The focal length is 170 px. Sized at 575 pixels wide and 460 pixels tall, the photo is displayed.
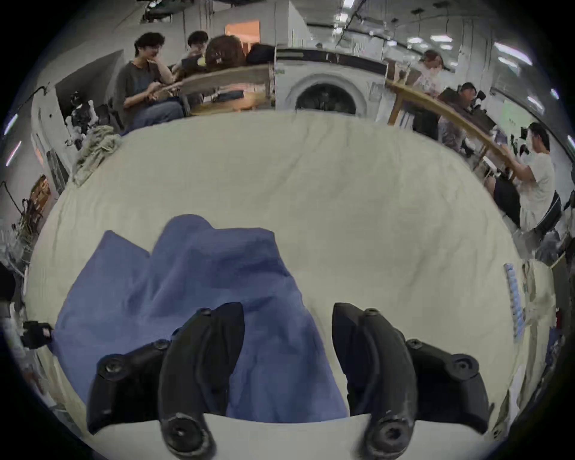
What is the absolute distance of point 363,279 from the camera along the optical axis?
0.167 m

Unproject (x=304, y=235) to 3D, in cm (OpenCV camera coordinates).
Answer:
(2.0, 0.7, 19.9)

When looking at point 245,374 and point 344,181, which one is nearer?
point 245,374

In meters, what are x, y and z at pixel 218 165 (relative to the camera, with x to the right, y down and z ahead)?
(-0.129, -0.122, 0.288)

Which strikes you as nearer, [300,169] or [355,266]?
[355,266]

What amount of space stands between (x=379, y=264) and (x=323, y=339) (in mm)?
104

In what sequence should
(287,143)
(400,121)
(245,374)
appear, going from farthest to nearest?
(400,121)
(287,143)
(245,374)

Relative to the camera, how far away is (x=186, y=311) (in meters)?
0.170

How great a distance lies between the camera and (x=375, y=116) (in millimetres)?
734

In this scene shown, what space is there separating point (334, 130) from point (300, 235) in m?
0.342

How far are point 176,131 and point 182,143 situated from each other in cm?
16.0

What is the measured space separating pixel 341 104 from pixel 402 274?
0.978 metres

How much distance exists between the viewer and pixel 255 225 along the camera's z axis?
0.676 feet

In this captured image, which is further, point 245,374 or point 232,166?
point 232,166

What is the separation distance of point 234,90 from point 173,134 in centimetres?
135.0

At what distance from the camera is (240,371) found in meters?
0.131

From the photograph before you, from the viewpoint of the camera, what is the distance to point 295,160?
0.293 meters

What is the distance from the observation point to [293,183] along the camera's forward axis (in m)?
0.254

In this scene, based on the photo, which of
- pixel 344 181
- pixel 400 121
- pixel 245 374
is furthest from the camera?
pixel 400 121

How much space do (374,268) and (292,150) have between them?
10.34 inches

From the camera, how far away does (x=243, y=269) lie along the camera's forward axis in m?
0.186

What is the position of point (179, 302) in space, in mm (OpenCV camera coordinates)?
(-134, 90, 171)

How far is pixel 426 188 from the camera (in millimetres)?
265
